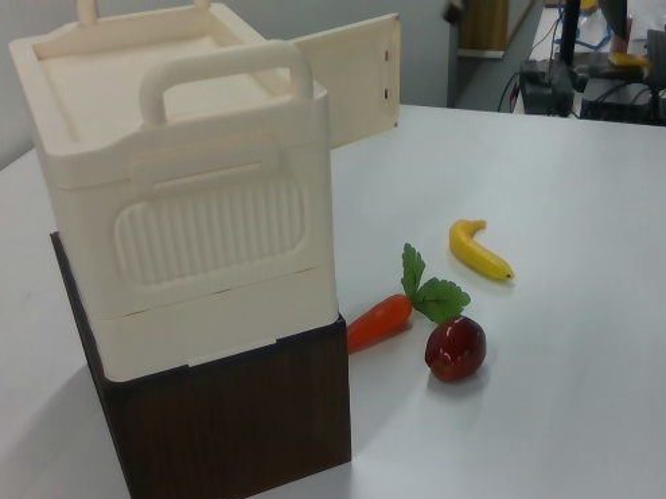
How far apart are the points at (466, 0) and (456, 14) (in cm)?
2.2
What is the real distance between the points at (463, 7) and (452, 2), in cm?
1.6
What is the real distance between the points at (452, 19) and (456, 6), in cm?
1.8
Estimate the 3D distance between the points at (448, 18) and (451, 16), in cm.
0.5
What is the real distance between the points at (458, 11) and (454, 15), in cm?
0.8
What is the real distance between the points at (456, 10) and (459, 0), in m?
0.012
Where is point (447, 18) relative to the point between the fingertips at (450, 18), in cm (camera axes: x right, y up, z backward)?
-0.4, -0.2, 0.6
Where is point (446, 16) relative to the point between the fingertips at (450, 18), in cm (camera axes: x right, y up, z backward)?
-0.6, 0.0, 0.6
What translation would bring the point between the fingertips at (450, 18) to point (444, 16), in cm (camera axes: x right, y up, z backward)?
-0.8, 0.0, 0.5
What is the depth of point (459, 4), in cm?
104.0
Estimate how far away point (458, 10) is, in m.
1.048
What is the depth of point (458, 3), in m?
1.040
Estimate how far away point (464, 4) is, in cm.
104.4
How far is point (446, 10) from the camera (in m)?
1.052
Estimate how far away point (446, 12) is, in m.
1.054
